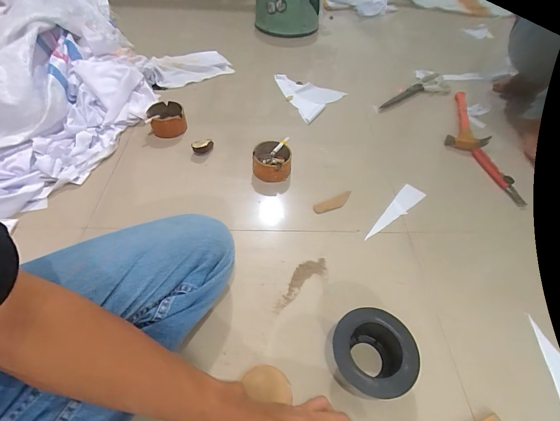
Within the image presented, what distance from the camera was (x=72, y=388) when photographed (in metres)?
0.282

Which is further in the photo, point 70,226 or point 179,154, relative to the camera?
point 179,154

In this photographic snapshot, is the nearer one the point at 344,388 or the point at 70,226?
the point at 344,388

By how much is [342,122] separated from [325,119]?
0.053m

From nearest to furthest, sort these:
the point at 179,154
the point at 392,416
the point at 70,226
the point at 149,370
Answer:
1. the point at 149,370
2. the point at 392,416
3. the point at 70,226
4. the point at 179,154

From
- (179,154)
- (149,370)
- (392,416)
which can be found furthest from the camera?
(179,154)

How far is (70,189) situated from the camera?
2.038 feet

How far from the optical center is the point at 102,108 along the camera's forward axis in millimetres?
749

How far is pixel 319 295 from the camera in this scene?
1.630 ft

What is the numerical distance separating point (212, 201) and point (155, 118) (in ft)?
0.868

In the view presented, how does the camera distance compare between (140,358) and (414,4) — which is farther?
(414,4)

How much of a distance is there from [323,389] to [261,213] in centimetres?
31.6

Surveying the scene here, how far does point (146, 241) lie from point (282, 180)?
0.335 m

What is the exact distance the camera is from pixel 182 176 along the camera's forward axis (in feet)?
2.208

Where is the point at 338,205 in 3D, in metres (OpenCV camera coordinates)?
(0.119, -0.010, 0.623)

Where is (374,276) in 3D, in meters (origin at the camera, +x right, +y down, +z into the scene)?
(0.162, 0.113, 0.525)

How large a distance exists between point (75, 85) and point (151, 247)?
0.571 meters

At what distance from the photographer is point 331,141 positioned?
75.2cm

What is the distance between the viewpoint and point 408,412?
40.1 centimetres

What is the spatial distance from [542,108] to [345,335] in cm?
88.0

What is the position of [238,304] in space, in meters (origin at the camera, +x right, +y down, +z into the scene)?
(-0.065, 0.147, 0.482)

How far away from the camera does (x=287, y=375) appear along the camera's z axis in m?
0.421

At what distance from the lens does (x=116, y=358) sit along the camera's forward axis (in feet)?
0.945
